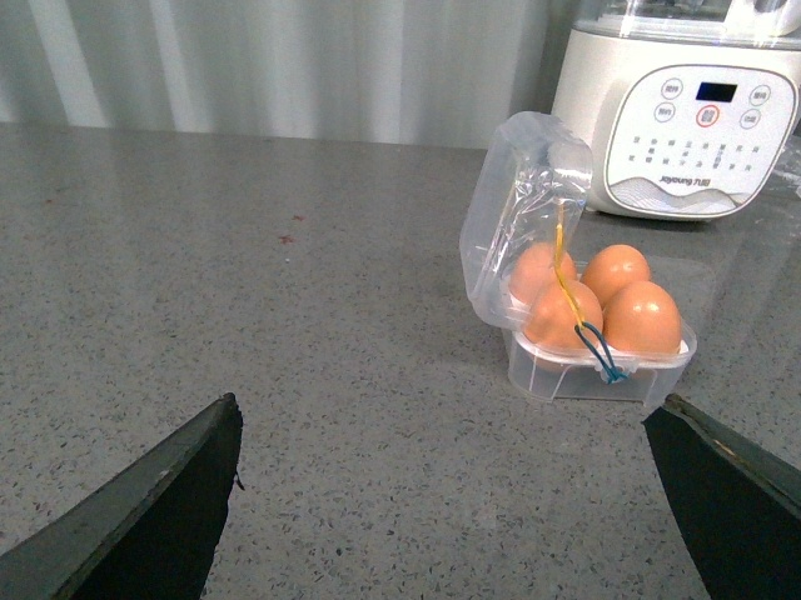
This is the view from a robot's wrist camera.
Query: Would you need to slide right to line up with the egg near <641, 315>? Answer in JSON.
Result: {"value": true}
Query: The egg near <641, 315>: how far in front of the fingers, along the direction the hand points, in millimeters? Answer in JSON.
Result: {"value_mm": 141}
